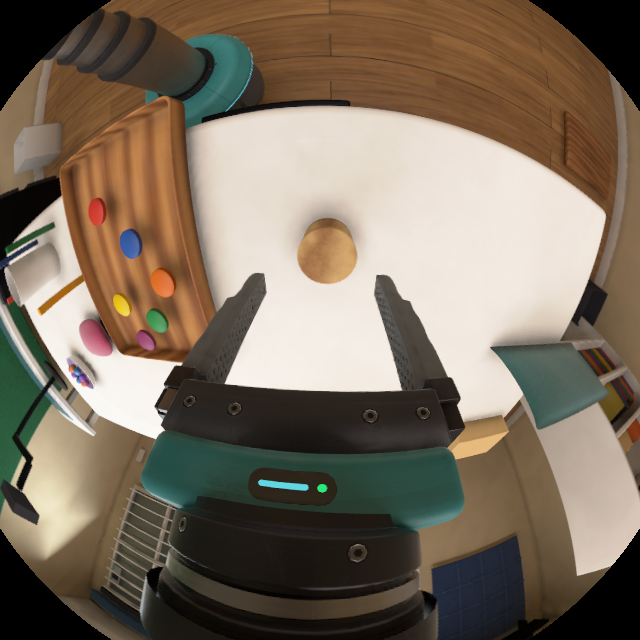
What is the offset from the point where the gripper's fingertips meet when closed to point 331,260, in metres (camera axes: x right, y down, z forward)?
(0.011, -0.028, 0.041)

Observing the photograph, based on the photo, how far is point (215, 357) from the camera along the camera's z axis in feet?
0.295

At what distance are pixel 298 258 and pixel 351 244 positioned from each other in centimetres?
5.1

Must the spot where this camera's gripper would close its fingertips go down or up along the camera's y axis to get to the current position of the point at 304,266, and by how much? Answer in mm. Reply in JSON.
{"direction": "up", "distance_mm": 24}

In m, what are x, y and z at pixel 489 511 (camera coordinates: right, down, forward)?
(1.705, 1.926, 1.275)

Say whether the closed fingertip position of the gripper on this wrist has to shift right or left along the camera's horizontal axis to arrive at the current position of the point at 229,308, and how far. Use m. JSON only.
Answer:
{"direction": "left", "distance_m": 0.050}

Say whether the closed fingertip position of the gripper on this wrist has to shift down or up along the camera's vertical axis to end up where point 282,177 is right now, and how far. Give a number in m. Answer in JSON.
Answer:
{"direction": "up", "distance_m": 0.126}

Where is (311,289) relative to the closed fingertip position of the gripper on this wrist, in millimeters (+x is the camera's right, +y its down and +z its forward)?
(-11, -12, 123)

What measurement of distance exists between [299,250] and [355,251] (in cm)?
5.1

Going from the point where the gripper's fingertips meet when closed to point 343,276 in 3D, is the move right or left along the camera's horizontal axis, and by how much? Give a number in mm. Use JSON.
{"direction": "right", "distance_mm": 23}

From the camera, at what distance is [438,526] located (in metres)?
1.306

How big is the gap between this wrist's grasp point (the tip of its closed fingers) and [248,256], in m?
0.142

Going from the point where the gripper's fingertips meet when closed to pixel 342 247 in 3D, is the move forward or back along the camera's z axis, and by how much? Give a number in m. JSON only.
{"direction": "forward", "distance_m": 0.034}

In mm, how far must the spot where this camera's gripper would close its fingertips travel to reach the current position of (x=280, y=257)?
120

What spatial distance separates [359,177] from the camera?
0.209m

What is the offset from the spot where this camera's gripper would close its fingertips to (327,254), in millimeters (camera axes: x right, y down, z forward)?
(7, -33, 38)

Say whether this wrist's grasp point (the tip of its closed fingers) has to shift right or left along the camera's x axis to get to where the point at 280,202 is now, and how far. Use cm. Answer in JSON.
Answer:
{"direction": "left", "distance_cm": 4.3}

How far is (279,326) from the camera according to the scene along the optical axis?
325mm

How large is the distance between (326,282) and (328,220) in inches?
2.77

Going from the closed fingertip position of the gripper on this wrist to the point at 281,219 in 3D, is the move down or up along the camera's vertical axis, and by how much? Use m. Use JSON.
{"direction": "up", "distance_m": 0.086}
